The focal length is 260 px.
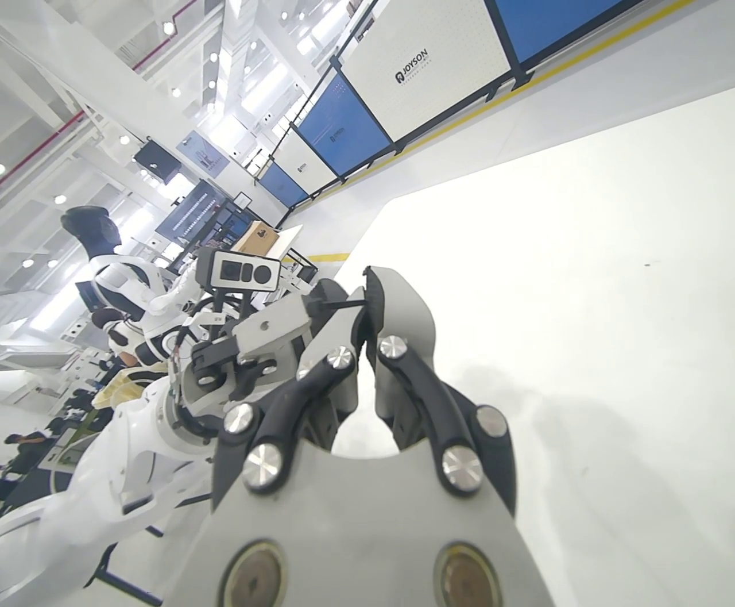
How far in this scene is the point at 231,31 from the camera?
3.967 metres

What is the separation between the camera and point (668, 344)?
189 millimetres

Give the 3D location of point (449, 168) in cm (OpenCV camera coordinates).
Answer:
(51.8, -97.1, 213.1)

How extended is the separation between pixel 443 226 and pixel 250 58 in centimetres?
606.4

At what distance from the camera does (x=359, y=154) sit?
348.9cm

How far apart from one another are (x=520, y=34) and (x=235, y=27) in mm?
4403

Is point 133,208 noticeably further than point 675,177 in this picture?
Yes

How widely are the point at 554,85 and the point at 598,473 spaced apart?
7.892 feet

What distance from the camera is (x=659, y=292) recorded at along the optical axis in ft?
0.684

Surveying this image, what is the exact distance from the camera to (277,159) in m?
4.389

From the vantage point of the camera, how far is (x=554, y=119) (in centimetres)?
158.6

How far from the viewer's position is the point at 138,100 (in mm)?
3071

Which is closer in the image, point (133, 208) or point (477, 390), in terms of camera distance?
point (477, 390)

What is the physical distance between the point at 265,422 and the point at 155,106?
486.4 centimetres

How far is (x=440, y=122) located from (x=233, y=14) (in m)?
3.781

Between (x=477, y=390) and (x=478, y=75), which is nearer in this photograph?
(x=477, y=390)

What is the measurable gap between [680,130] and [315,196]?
5070 millimetres

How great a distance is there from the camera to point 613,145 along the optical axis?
1.034 ft

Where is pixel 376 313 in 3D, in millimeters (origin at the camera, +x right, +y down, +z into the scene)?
(-4, 12, 108)

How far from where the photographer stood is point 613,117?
1.292 metres

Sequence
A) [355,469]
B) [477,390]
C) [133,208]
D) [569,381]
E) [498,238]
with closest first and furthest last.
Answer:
[355,469], [569,381], [477,390], [498,238], [133,208]

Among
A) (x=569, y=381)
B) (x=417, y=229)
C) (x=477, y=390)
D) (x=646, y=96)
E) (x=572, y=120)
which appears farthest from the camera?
(x=572, y=120)

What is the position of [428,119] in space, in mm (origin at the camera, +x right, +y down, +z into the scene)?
(434, -1725, 2675)
